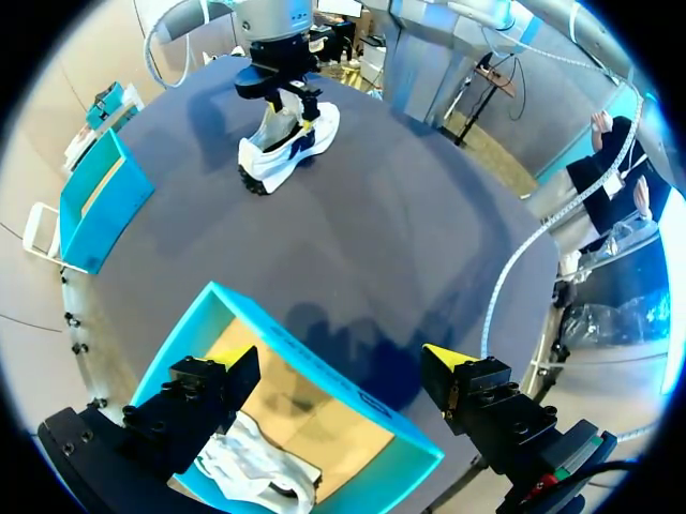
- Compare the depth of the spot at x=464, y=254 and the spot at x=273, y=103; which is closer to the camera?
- the spot at x=273, y=103
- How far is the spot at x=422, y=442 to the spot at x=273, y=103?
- 591mm
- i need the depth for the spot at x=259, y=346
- 343mm
